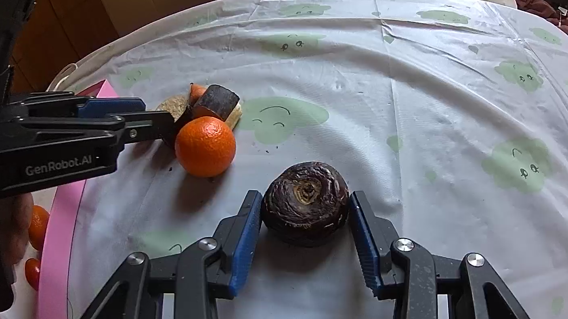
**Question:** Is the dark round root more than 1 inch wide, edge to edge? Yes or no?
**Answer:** Yes

